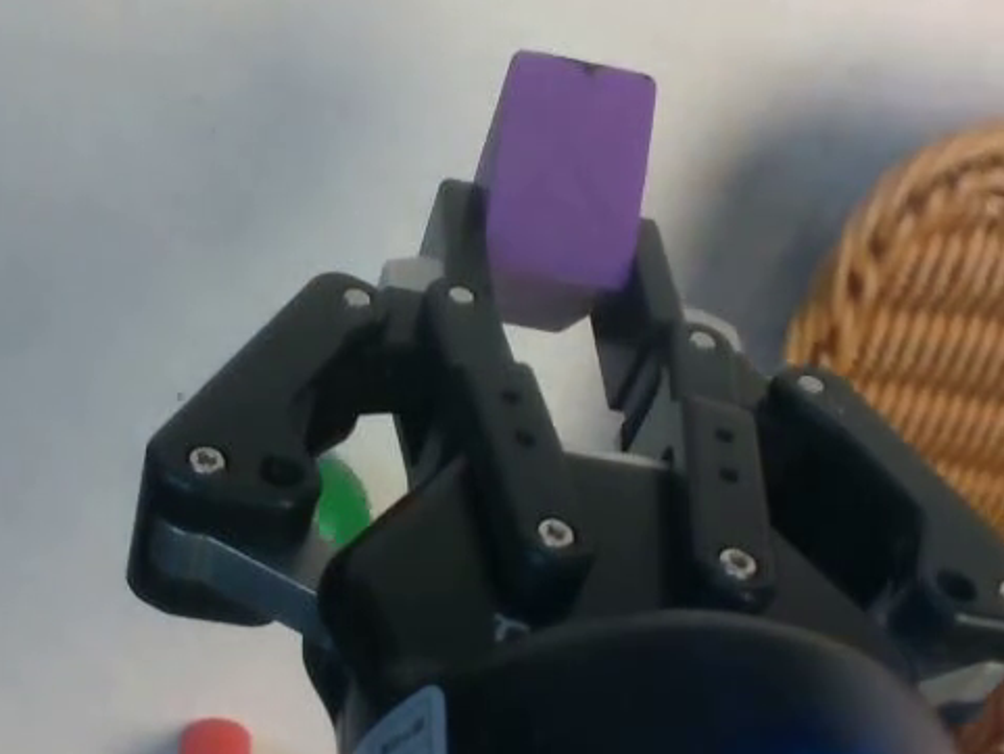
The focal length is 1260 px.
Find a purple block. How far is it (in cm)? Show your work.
Position in the image: (564, 163)
Endpoints: (540, 326), (577, 61)
Size in pixels = √((577 − 540)² + (326 − 61)²) = 268 px
True size ≈ 4.7 cm
Distance from the camera = focal length × true size ÷ size in pixels = 1260 × 4.7 ÷ 268 = 22.1 cm
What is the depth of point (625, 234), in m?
0.217
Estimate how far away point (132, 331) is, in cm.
38.6
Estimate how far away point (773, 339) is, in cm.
39.4
